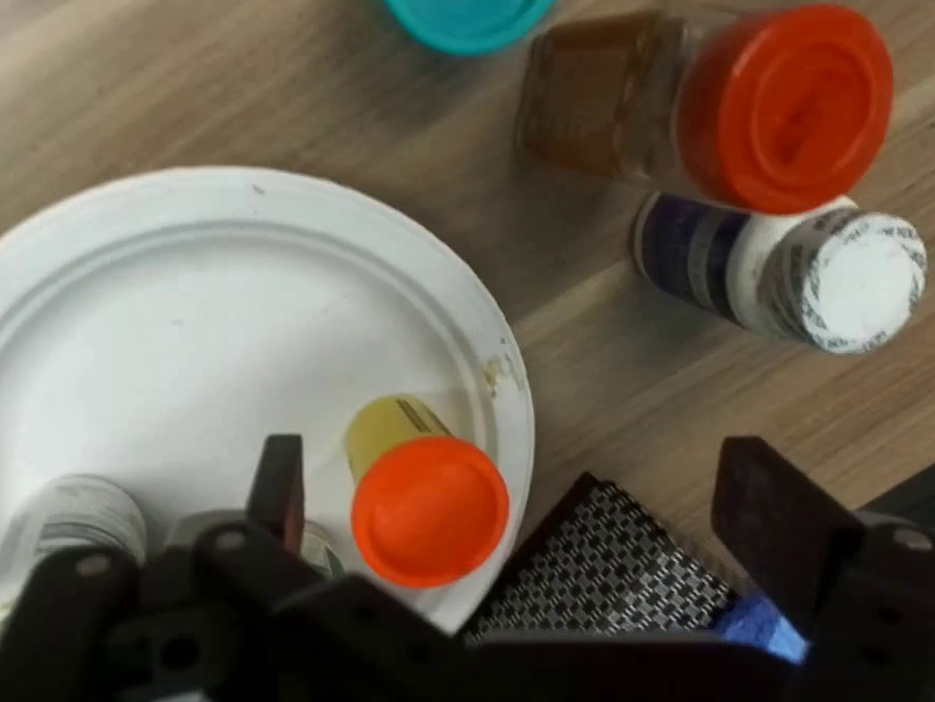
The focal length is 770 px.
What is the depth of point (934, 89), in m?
0.292
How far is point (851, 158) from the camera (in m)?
0.173
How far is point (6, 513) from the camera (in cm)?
26.8
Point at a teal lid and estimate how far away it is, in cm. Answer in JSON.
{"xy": [469, 12], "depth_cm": 19.9}
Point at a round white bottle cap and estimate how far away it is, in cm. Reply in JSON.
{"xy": [842, 280], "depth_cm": 21.1}
